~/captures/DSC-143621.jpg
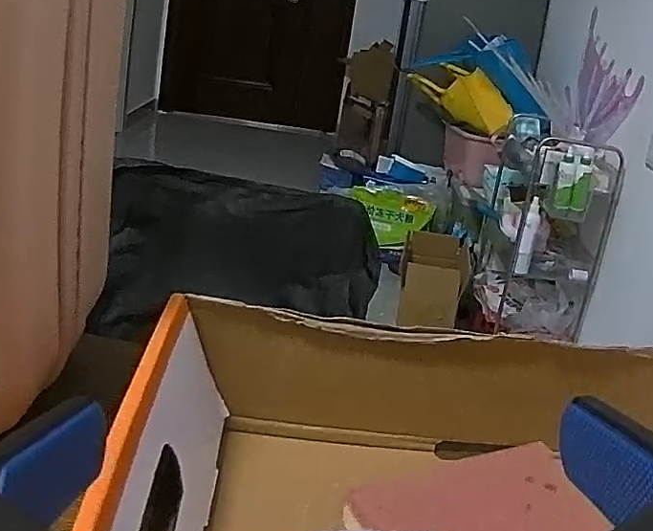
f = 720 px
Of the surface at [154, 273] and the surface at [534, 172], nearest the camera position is the surface at [154, 273].
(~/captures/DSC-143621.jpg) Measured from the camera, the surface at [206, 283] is 1.07 meters away.
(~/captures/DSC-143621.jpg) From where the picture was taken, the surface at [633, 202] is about 1.73 meters away.
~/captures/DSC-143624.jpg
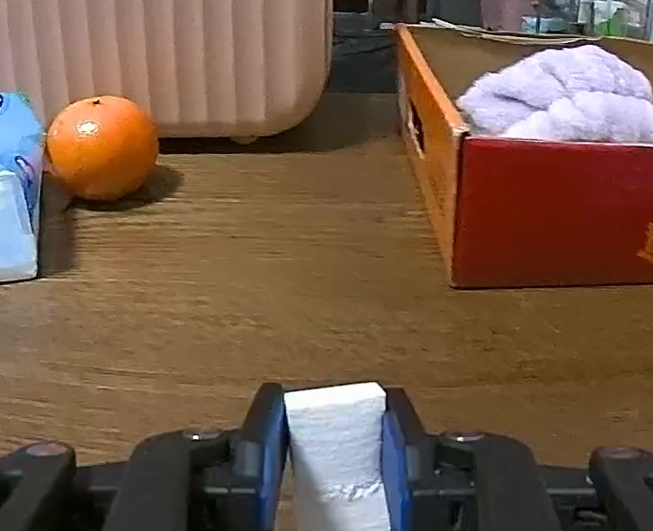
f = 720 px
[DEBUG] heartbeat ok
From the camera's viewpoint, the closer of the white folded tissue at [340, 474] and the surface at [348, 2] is the white folded tissue at [340, 474].
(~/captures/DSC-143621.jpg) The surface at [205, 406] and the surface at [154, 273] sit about 0.80 meters from each other.
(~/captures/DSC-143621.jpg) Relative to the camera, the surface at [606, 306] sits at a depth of 1.82 meters.
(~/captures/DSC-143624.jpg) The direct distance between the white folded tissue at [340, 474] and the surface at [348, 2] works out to 4.79 meters.
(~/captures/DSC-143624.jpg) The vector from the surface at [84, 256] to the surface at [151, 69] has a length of 0.14 meters.
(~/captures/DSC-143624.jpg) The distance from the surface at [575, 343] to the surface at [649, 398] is 0.04 meters.
